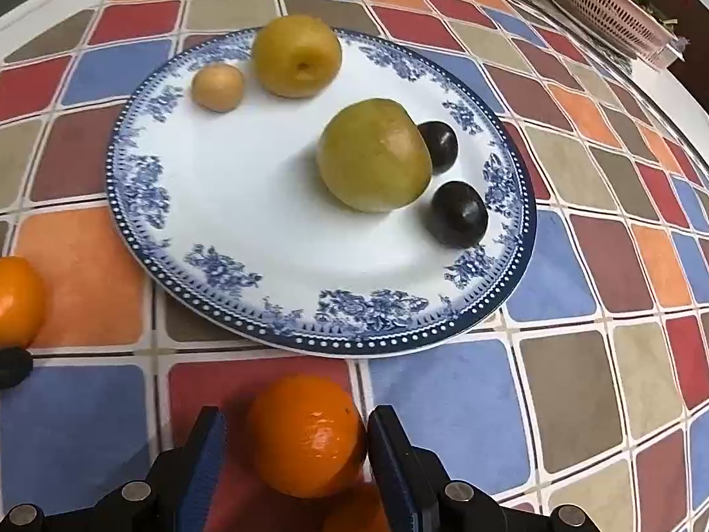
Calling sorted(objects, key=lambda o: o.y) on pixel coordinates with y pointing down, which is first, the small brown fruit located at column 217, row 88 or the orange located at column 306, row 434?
The small brown fruit.
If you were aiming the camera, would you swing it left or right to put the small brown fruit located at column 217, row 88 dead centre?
Left.
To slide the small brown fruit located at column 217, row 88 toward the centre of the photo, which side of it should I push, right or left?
Left.
